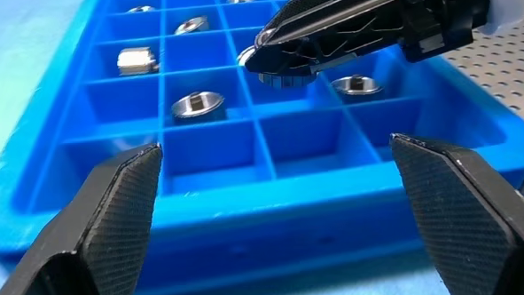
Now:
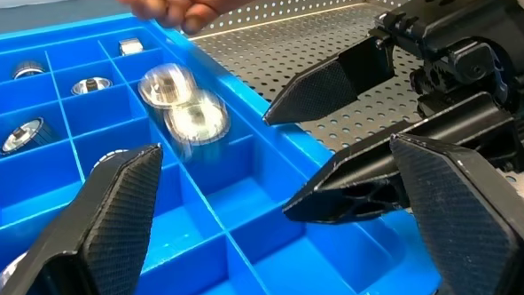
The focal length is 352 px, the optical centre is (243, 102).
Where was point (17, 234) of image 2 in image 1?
[188, 81]
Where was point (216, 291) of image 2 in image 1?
[325, 159]
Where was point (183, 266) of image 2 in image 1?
[305, 124]
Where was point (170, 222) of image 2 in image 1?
[294, 108]
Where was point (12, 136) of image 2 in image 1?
[183, 25]
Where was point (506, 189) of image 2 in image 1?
on the gripper
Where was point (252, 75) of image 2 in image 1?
hidden
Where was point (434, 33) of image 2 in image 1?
moved
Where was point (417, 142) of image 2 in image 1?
on the gripper
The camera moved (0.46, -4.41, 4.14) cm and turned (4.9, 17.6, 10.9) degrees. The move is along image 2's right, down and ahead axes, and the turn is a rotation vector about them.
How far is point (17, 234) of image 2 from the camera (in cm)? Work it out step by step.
Match in image 1: (188, 81)
Lens distortion: small
Corrected for the turn = (188, 81) rotated by (-4.9, -17.6, -10.9) degrees = (68, 134)
Disparity in y = 134 - 234 = -100 px
Pixels from centre = 134 - 102 = 32 px
Depth = (focal length * move down - pixels from centre * move ahead) / disparity = (352 * (-4.41) - 32 * 4.14) / (-100) = (-1552.32 - 132.48) / (-100) = -1684.8 / (-100) = 16.8 cm
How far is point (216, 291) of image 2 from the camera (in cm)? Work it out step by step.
Match in image 1: (325, 159)
Lens distortion: small
Corrected for the turn = (325, 159) rotated by (-4.9, -17.6, -10.9) degrees = (228, 182)
Disparity in y = 182 - 291 = -109 px
Pixels from centre = 182 - 102 = 80 px
Depth = (focal length * move down - pixels from centre * move ahead) / disparity = (352 * (-4.41) - 80 * 4.14) / (-109) = (-1552.32 - 331.2) / (-109) = -1883.52 / (-109) = 17.3 cm
